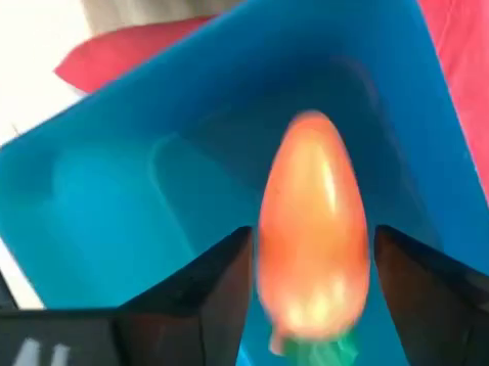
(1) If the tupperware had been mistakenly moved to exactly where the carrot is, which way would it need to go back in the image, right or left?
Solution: left
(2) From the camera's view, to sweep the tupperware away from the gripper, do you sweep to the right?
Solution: no
